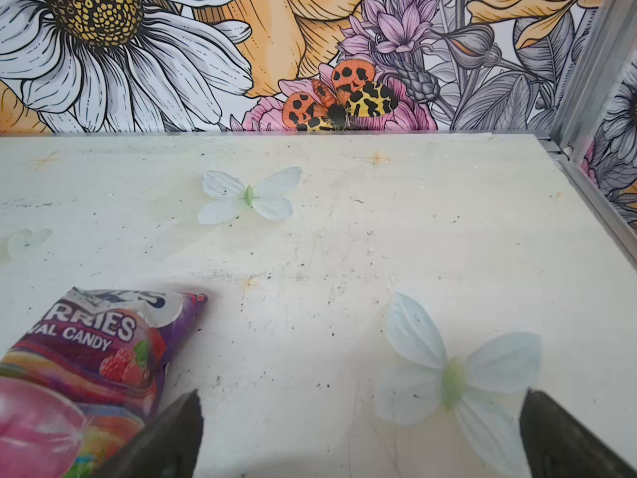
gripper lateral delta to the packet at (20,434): 5.1 inches to the left
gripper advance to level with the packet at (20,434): 0.7 inches
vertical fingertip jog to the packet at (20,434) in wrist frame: 1.4 inches down
